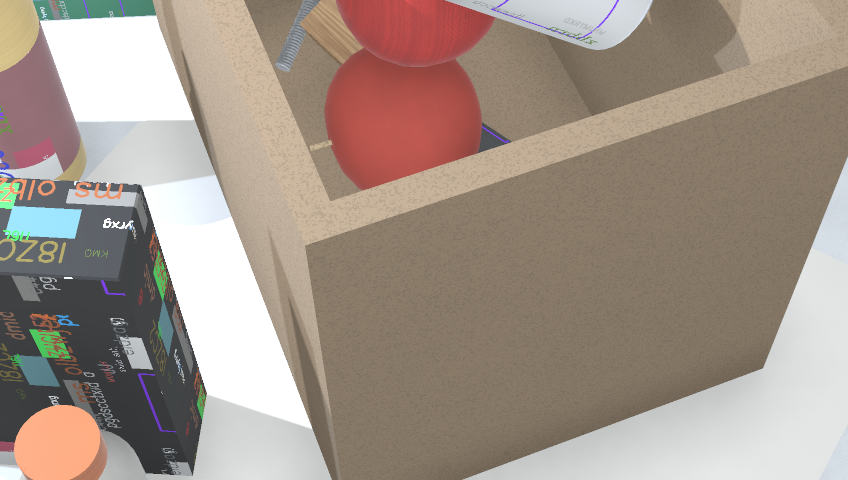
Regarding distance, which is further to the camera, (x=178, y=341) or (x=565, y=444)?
(x=565, y=444)

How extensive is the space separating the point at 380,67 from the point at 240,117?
5.26 inches

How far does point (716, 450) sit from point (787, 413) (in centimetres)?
3.8

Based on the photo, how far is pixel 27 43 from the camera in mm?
623

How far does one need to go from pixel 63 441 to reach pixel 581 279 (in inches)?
7.54

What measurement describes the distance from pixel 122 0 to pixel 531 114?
0.226 metres

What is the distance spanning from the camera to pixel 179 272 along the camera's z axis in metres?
0.680

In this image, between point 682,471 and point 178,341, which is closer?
point 178,341

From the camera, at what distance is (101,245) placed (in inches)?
19.35

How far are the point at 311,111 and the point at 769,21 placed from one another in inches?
11.18

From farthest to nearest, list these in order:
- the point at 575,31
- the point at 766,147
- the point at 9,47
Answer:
the point at 9,47 > the point at 575,31 > the point at 766,147

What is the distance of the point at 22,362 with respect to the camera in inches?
21.31

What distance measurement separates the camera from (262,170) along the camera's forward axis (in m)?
0.476

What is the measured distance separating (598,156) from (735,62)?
12.4 cm

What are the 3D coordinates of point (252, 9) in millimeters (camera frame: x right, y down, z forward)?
(-91, -123, 761)

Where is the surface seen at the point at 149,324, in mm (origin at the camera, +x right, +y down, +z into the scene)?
(-102, 31, 529)

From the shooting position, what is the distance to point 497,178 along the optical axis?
1.438ft

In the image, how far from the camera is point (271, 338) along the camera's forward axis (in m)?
0.660

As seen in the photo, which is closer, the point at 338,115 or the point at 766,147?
the point at 766,147

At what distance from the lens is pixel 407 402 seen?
1.767ft

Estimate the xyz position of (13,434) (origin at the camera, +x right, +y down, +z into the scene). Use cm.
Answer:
(-17.2, 8.1, 59.9)

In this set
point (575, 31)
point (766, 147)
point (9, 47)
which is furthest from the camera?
point (9, 47)

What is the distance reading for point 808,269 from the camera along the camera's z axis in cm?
67.6
